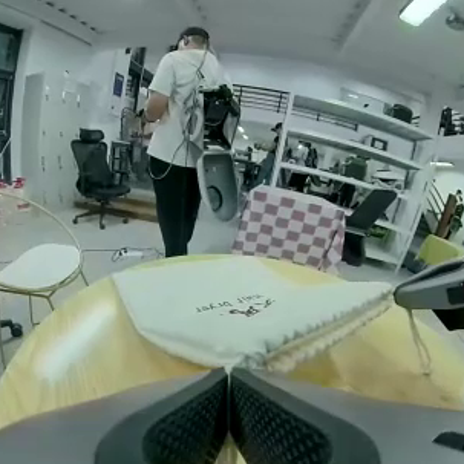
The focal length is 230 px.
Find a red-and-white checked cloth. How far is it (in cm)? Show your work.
Position in the image: (282, 225)
Endpoints: (241, 217), (343, 238)
Size in pixels = sqrt((343 - 241)^2 + (238 - 217)^2) = 104 px
Actual size: about 69.1 cm
Distance = focal length * actual size / size in pixels = 230 * 69.1 / 104 = 152.8 cm
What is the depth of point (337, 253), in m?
1.444
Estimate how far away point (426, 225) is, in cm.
529.1
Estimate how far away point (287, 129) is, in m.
2.491
